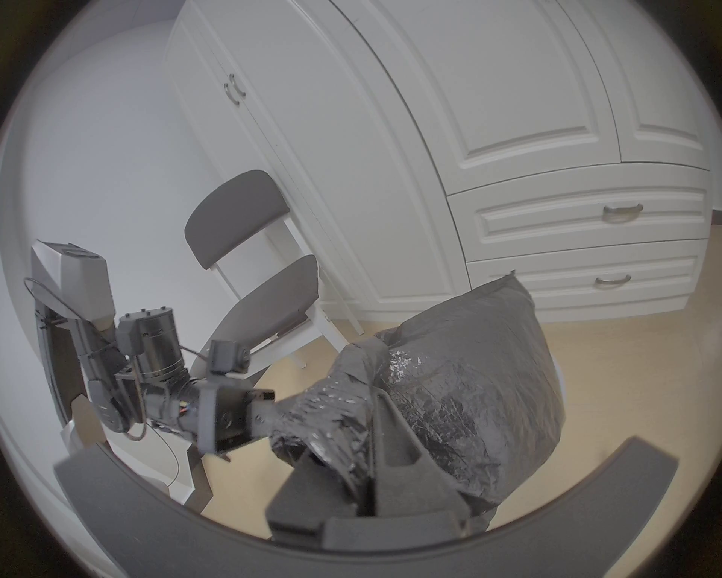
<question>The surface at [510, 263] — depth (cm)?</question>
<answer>40.7 centimeters</answer>
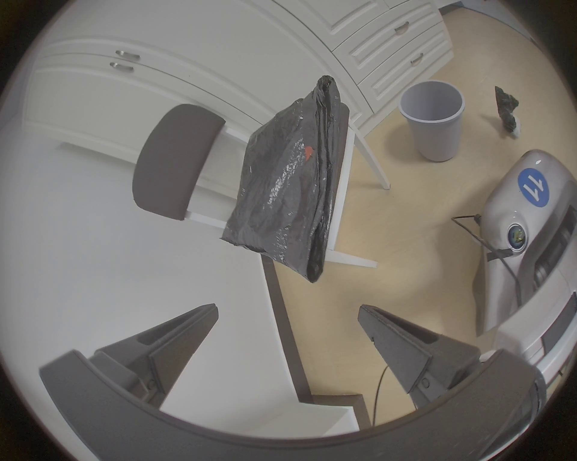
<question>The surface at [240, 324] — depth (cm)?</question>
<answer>62.3 centimeters</answer>
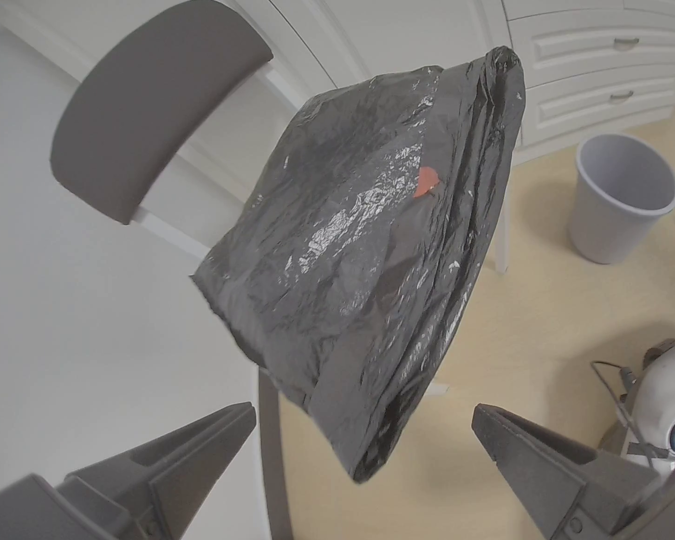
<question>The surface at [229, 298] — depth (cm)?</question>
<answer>25.6 centimeters</answer>
